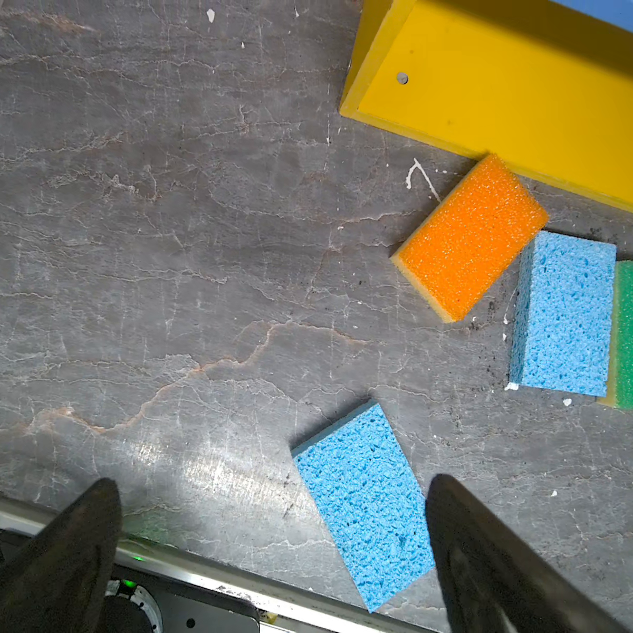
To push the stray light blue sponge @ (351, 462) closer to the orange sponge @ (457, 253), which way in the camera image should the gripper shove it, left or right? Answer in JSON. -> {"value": "right"}
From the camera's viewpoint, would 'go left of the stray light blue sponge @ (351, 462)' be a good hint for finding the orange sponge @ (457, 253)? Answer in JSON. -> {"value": "no"}
